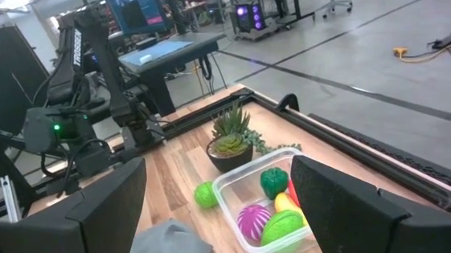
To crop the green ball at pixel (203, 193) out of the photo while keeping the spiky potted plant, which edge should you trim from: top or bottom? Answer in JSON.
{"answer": "bottom"}
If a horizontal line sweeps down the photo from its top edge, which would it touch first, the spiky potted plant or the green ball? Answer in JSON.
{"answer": "the spiky potted plant"}
